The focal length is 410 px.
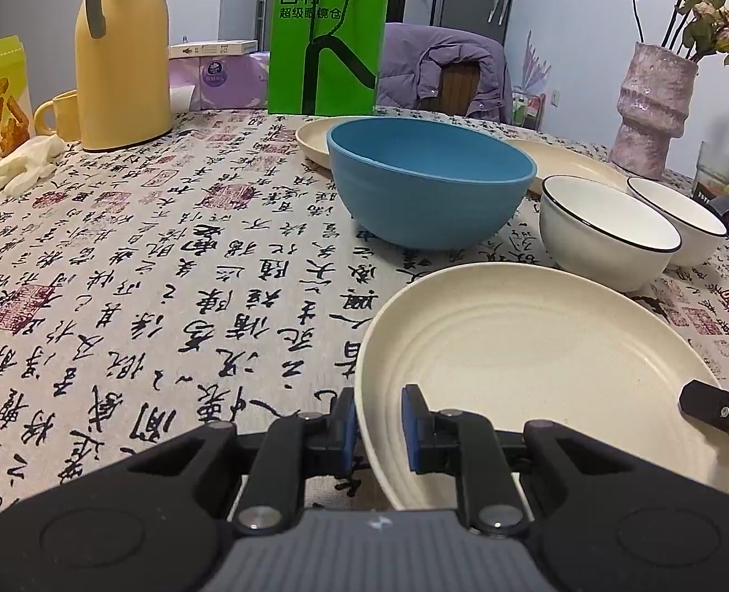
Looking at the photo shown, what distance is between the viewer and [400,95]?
3.872ft

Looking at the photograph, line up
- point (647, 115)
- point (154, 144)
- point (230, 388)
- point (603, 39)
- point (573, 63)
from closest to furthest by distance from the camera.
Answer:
point (230, 388) → point (154, 144) → point (647, 115) → point (603, 39) → point (573, 63)

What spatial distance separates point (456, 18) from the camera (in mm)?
2529

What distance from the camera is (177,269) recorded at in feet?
0.832

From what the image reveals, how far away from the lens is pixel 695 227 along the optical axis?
0.265m

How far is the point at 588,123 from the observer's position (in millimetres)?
1437

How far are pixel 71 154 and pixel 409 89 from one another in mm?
1019

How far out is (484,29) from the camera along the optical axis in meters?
2.556

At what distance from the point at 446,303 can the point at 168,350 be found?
0.149 metres

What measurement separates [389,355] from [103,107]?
506 mm

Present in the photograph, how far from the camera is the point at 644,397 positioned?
0.181 meters

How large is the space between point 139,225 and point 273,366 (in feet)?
0.643

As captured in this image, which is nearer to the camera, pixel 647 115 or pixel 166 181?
pixel 166 181

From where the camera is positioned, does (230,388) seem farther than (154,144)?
No

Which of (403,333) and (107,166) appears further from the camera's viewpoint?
(107,166)

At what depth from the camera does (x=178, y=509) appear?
57 millimetres

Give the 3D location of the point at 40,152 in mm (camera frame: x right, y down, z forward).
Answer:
(-420, -182, 384)

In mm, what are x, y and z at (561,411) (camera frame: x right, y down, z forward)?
(94, 56, 177)

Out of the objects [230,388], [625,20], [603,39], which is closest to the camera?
[230,388]

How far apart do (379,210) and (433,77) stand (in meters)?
1.128

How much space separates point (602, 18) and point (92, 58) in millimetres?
1800

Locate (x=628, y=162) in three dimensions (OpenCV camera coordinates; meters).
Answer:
(0.473, -0.241, 0.603)

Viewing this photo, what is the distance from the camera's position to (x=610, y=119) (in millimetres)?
1259
